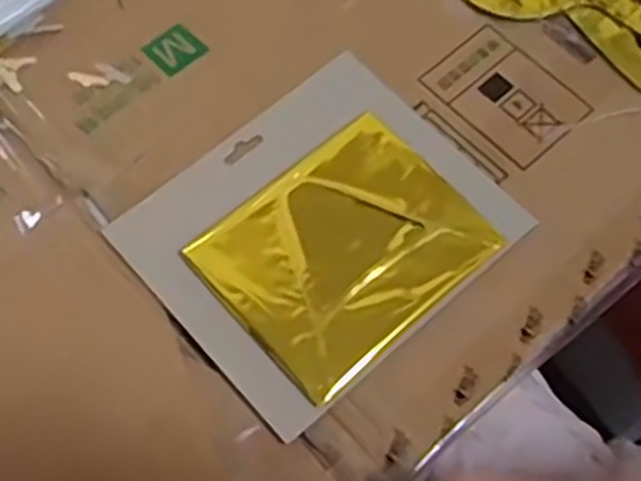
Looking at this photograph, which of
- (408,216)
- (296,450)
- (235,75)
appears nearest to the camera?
(296,450)

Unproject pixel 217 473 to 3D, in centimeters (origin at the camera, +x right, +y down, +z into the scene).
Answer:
(-5.2, 11.9, 43.4)

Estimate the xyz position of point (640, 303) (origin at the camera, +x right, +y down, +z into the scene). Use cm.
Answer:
(29.6, 5.9, 79.2)

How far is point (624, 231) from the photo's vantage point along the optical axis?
19.66 inches

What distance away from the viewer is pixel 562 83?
54.4 centimetres

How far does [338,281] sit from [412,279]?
4.1 cm

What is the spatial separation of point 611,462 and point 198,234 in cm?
32.3

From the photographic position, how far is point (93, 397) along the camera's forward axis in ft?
1.481

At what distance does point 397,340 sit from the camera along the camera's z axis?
460mm

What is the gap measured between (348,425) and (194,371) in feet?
0.286

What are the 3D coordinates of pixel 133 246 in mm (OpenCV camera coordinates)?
(-108, 4, 490)

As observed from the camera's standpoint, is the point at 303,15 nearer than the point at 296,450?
No

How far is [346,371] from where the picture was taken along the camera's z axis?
44.9cm

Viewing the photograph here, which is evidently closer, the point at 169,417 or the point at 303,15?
the point at 169,417

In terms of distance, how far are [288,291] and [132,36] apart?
8.48 inches

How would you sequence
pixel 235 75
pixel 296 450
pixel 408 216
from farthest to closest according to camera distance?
pixel 235 75 > pixel 408 216 > pixel 296 450

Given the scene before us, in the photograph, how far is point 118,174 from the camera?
51.4 cm

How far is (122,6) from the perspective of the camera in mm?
571

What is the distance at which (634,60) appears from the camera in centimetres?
54.9

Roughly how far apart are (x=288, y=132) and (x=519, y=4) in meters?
0.179

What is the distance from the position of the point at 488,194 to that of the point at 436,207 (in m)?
0.036

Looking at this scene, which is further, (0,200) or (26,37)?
(26,37)

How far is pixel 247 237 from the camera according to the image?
18.76 inches
